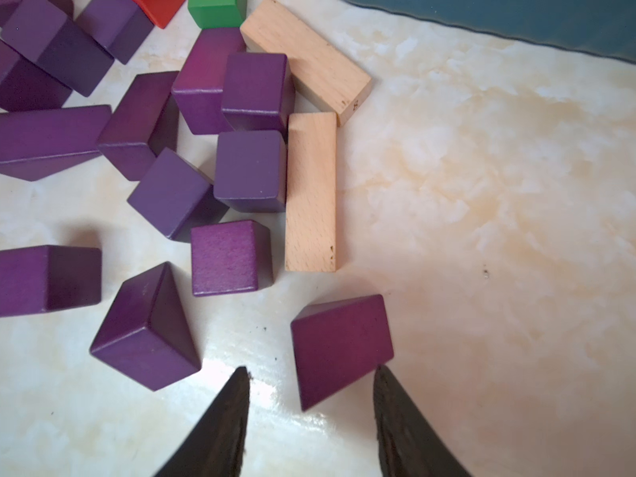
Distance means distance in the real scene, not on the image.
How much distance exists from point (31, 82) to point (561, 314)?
0.300 m

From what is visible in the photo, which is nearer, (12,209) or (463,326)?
(463,326)

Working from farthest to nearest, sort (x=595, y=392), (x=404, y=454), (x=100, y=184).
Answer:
(x=100, y=184) → (x=595, y=392) → (x=404, y=454)

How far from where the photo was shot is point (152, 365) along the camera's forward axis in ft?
0.420

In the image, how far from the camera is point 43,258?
12.0 centimetres

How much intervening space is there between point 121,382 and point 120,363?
30 millimetres

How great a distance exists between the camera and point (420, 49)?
15.0cm

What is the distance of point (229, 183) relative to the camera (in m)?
0.118

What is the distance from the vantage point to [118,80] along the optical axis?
0.160 metres

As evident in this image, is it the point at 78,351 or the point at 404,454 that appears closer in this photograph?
the point at 404,454

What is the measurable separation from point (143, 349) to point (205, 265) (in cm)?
4.8

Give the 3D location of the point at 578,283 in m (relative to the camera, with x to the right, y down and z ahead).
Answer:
(0.125, 0.020, 0.134)

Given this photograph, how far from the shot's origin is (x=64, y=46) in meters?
0.137

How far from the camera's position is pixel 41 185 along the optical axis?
156mm

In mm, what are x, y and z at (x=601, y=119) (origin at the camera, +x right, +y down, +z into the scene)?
(146, -57, 141)

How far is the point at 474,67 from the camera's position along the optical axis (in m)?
0.147

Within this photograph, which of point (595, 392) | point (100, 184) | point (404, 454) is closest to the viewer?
point (404, 454)

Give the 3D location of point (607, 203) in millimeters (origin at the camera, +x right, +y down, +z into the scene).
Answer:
(142, -16, 136)

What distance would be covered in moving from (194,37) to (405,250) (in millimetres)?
174

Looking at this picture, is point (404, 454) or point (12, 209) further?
point (12, 209)

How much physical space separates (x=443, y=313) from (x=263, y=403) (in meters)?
0.100

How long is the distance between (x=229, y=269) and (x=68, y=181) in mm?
128

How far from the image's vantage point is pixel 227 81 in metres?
0.124
